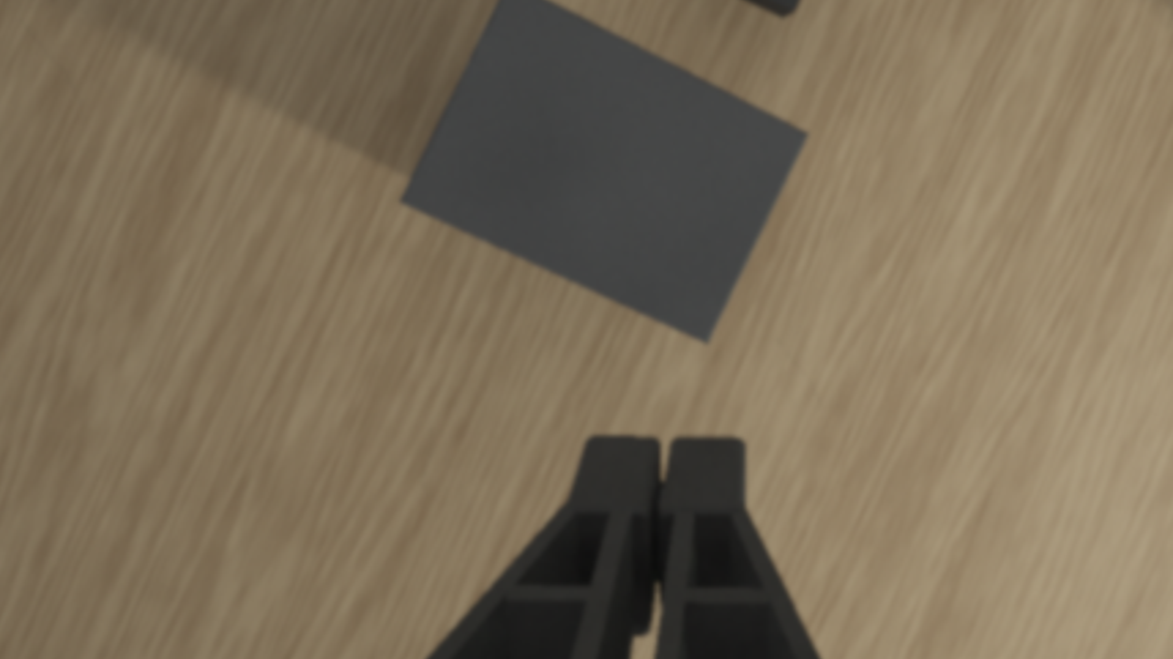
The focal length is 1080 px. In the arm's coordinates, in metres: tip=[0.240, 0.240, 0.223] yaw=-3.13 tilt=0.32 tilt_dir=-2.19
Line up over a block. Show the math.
Block: pixel (605, 165)
Spot straight below the gripper: (600, 314)
Offset right in the image ≈ -0.003 m
Offset up in the image ≈ 0.039 m
Image right, in the arm's axes = (cos(yaw), sin(yaw)) = (cos(-3.13), sin(-3.13)) = (-1.000, -0.012)
Image up, in the arm's axes = (-sin(yaw), cos(yaw)) = (0.012, -1.000)
Move = offset right · image right + offset up · image up = -0.003 · (-1.000, -0.012) + 0.039 · (0.012, -1.000) = (0.003, -0.039) m
Goal = tip + move = (0.240, 0.240) + (0.003, -0.039) = (0.243, 0.201) m
Distance to move = √(0.003² + (-0.039)²) = 0.039 m
Lined up before the move (within 0.02 m)? 0.039 ≥ 0.02, so no
